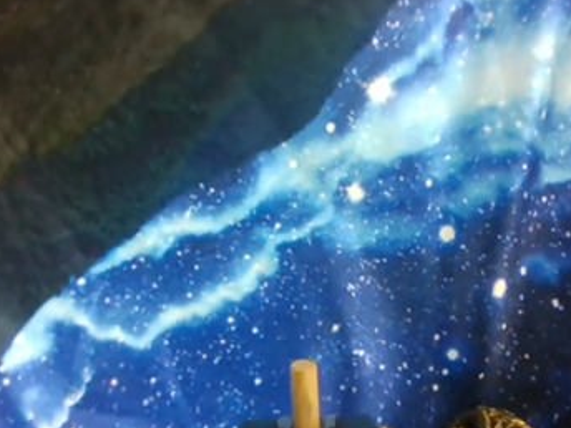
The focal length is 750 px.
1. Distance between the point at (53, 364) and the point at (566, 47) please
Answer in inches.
11.1 in
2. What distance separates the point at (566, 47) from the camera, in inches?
14.5 in
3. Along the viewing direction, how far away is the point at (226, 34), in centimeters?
33.3 cm
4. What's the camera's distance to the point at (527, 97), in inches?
14.4 in
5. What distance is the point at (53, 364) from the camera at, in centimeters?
31.9 cm
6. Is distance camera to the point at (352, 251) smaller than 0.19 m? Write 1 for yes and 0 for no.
0
